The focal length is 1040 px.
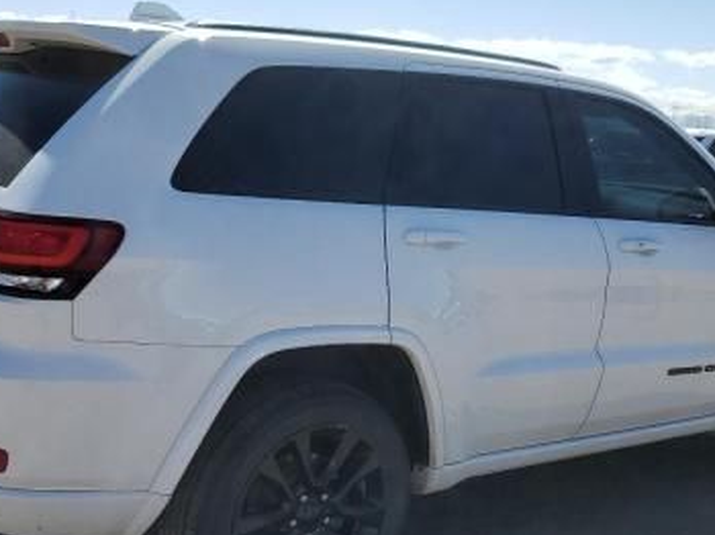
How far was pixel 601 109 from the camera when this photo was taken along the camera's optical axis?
13.6 feet

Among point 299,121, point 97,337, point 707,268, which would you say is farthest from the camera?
point 707,268

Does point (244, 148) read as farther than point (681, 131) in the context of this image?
No

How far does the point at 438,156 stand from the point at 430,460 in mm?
1040

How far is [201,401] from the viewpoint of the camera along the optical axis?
9.53 feet

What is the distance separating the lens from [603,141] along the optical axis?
13.6ft

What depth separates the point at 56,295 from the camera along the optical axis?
2705mm

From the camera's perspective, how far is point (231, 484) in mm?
3032

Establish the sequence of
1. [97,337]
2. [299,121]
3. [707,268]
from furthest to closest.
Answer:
[707,268]
[299,121]
[97,337]

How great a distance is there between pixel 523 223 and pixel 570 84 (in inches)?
28.0

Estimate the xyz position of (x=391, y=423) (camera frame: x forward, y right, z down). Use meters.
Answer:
(3.39, 0.11, 0.51)

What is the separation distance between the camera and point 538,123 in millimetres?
3912

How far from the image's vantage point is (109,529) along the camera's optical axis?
2894 mm

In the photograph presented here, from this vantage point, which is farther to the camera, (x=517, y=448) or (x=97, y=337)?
(x=517, y=448)

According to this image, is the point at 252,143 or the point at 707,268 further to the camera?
the point at 707,268

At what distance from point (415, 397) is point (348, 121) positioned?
0.94m

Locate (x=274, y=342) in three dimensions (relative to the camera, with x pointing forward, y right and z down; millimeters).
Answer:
(3003, -240, 217)

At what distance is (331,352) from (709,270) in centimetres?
189

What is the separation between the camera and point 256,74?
318cm

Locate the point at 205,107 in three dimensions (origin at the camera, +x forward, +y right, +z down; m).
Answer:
(3.03, -0.44, -0.46)

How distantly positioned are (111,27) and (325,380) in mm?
1238

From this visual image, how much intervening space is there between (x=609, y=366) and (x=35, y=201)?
227cm

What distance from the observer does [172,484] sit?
291 centimetres
